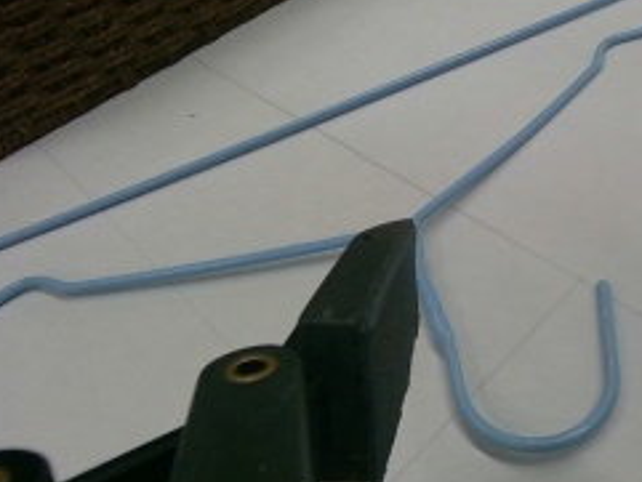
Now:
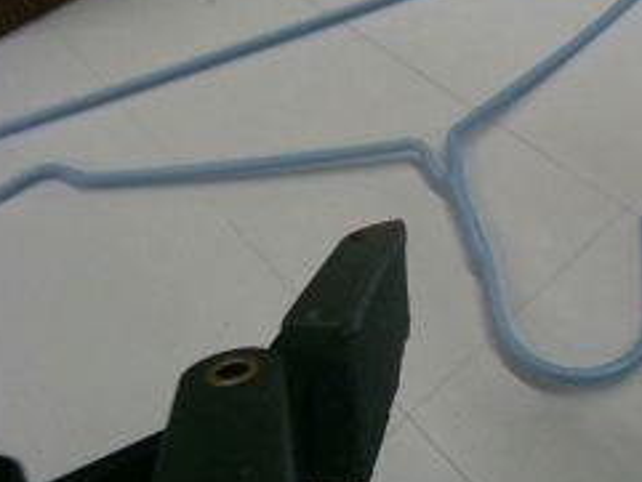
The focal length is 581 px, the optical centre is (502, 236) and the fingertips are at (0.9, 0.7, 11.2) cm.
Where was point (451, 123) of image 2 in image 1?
[414, 212]
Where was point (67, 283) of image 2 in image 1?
[45, 391]
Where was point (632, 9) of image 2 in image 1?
[578, 97]
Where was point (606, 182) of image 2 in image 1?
[560, 256]
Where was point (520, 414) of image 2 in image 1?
out of view
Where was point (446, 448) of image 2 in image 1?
out of view
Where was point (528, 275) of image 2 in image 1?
[489, 351]
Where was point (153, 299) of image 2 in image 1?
[128, 401]
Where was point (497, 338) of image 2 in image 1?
[461, 414]
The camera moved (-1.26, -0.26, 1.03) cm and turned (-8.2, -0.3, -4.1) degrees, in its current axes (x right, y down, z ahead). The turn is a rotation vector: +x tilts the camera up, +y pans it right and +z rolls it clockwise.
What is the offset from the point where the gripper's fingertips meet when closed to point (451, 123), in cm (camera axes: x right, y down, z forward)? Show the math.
Match in image 1: (414, 212)
Lens distortion: small
With the camera's turn undone = (414, 212) rotated by (8.2, 0.3, 4.1) degrees = (421, 121)
Parallax in x = 421 - 451 = -30 px
Pixels from centre = 421 - 502 = -81 px
Depth = (focal length * move right - pixels from centre * move ahead) / parallax = (581 * (-1.26) - (-81) * 1.03) / (-30) = (-732.06 - (-83.43)) / (-30) = -648.63 / (-30) = 21.6 cm
Right of the camera = (x - centre x) * depth / focal length = (451 - 502) * 21.6 / 581 = -1.9 cm
Down from the camera = (y - centre y) * depth / focal length = (123 - 236) * 21.6 / 581 = -4.2 cm
Offset = (right, down, depth) - fingertips = (-1.9, -4.2, 21.6) - (0.9, 0.7, 11.2) = (-2.8, -4.9, 10.4) cm
Between the fingers? no
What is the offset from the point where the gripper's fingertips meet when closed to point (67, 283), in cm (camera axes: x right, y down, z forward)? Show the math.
Match in image 1: (45, 391)
Lens distortion: small, but the point shifts too little to triangulate reliably
Depth ~ 19.1 cm
Right of the camera = (x - centre x) * depth / focal length = (67 - 502) * 19.1 / 581 = -14.3 cm
Down from the camera = (y - centre y) * depth / focal length = (283 - 236) * 19.1 / 581 = 1.5 cm
Offset = (right, down, depth) - fingertips = (-14.3, 1.5, 19.1) - (0.9, 0.7, 11.2) = (-15.2, 0.8, 7.9) cm
Between the fingers? no
